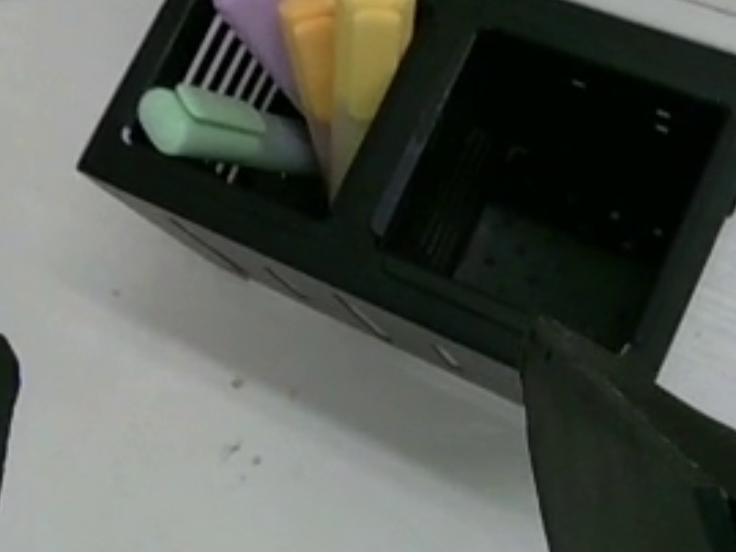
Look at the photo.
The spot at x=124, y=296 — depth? approximately 47.0 centimetres
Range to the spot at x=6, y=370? approximately 14.7 centimetres
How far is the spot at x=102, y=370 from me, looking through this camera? approximately 46.5 centimetres
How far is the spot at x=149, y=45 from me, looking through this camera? approximately 34.6 centimetres
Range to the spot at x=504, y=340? approximately 30.2 centimetres
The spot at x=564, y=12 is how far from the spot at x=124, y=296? approximately 24.0 centimetres
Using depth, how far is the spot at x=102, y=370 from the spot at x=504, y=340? approximately 22.4 centimetres
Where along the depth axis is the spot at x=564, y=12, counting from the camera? approximately 32.0 centimetres
